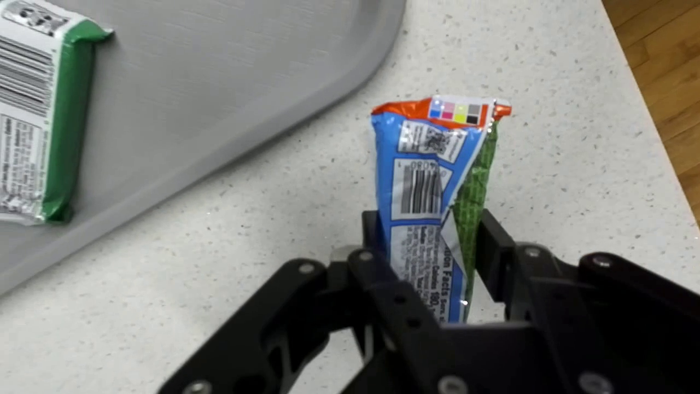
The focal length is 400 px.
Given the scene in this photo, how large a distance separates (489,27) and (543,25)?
27mm

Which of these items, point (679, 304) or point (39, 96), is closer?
point (679, 304)

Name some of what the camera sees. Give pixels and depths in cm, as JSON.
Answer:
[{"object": "blue-and-green bar", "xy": [418, 189], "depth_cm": 14.1}]

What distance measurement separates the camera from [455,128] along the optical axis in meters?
0.133

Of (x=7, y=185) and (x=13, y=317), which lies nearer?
(x=7, y=185)

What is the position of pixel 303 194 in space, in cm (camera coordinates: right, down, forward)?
(-3.0, 0.1, 23.6)

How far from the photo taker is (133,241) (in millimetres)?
251

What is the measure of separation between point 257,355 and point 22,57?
0.193m

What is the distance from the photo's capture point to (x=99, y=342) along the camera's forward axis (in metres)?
0.283

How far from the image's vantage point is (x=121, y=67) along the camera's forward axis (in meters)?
0.207

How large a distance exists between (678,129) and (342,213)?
1.223 metres

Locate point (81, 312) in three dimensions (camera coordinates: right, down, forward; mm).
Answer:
(-186, 82, 273)

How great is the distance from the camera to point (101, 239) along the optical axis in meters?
0.251

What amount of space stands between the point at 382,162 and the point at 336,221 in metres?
0.109

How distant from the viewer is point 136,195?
0.219m

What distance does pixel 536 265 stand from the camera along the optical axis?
0.114m

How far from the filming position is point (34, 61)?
186 mm
